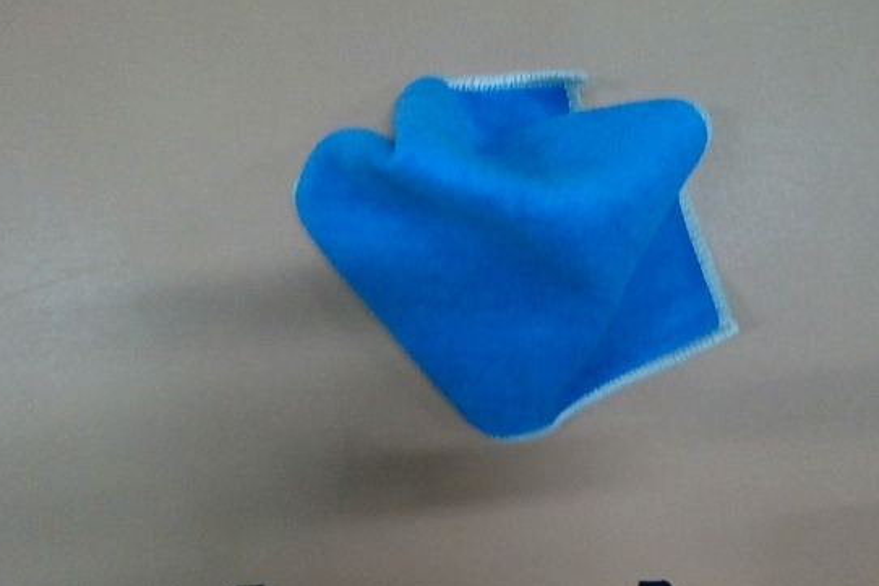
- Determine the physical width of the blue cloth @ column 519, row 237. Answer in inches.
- Approximately 6.3 inches.
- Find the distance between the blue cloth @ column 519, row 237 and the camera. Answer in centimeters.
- Close to 22.8 centimeters.
